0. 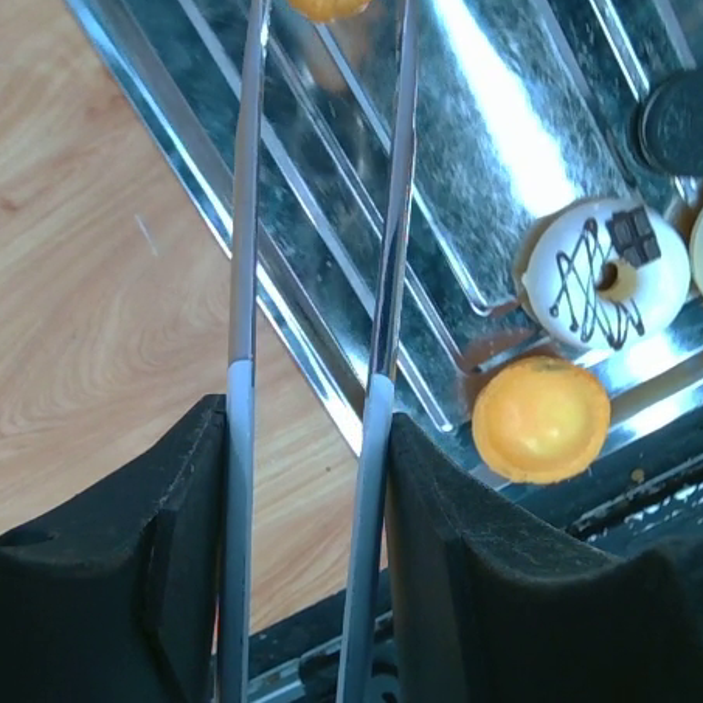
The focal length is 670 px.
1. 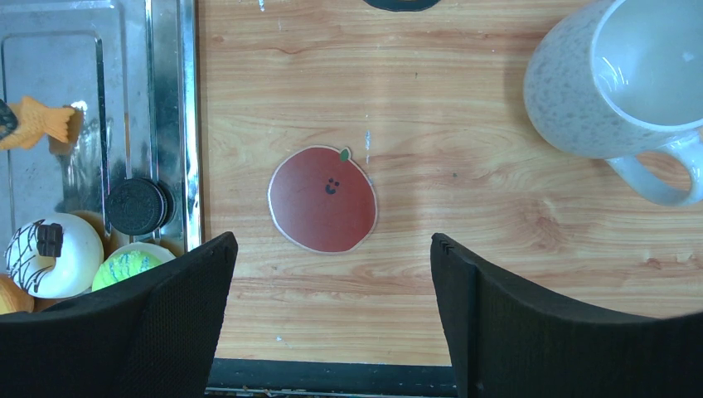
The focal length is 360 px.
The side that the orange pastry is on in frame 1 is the left.
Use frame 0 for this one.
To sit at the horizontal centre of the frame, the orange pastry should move left.
